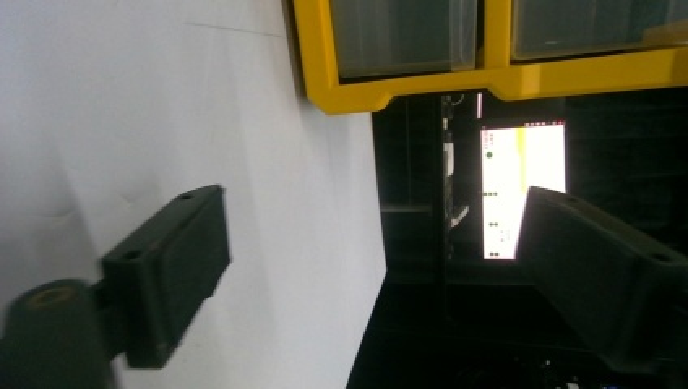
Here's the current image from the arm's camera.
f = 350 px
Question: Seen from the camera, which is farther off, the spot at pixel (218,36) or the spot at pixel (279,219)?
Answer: spot at pixel (279,219)

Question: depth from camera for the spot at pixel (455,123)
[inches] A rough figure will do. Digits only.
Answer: 58

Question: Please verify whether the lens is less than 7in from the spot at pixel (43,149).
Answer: Yes.

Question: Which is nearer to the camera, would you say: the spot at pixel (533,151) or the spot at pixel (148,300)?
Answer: spot at pixel (148,300)

